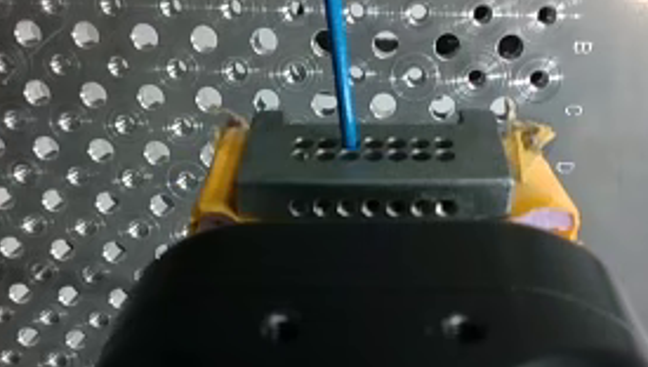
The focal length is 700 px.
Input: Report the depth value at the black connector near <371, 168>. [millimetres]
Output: Maybe 113mm.
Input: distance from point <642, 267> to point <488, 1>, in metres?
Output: Estimated: 0.111m.
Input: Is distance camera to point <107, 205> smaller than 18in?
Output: yes
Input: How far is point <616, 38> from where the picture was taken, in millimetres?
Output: Its depth is about 225mm.
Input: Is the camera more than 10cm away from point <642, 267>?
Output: yes
